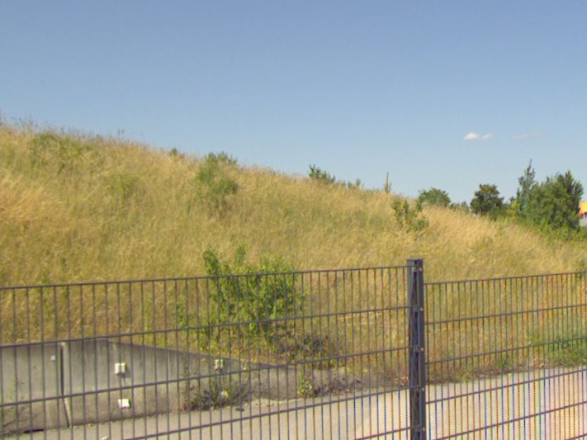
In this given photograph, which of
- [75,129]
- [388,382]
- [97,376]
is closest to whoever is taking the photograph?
[97,376]

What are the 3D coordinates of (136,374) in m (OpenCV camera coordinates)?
(-1.60, 1.53, 8.50)

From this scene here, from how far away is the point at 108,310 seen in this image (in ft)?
40.6

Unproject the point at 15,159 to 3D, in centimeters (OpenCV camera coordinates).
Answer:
(-694, -143, 2096)

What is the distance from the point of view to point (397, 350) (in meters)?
11.2

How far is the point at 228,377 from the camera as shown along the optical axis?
355 inches

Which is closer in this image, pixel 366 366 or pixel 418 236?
pixel 366 366

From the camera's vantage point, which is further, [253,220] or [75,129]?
[75,129]

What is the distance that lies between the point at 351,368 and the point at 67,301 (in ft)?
15.6

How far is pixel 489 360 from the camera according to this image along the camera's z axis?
11117mm

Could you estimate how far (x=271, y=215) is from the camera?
65.2 ft

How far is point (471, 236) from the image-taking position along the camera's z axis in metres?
20.9

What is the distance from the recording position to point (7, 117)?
1004 inches

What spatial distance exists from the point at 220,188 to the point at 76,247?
253 inches

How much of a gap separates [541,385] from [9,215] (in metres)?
9.39

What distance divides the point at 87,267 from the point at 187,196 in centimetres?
796

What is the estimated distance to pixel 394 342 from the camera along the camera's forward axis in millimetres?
11928

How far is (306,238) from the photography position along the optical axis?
19.1 metres

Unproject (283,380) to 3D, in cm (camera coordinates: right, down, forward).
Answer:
(-10, 179, 946)

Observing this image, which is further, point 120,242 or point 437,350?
point 120,242

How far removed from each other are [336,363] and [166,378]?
12.6 ft

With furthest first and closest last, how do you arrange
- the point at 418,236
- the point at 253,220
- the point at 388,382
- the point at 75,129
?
the point at 75,129, the point at 418,236, the point at 253,220, the point at 388,382

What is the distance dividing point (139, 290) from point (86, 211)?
3637mm
